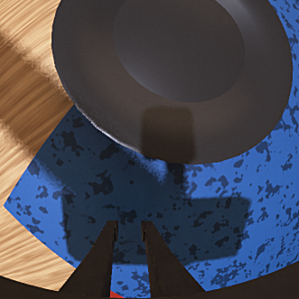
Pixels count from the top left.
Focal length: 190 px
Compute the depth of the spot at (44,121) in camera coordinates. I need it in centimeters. Estimated at 13.4 cm.
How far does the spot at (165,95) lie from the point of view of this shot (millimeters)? About 135 mm from the camera.
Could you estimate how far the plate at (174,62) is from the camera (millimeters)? About 132 mm from the camera.
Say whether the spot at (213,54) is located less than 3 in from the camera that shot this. no
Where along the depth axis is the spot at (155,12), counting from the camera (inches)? It's about 5.0 in away.
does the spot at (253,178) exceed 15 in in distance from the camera no
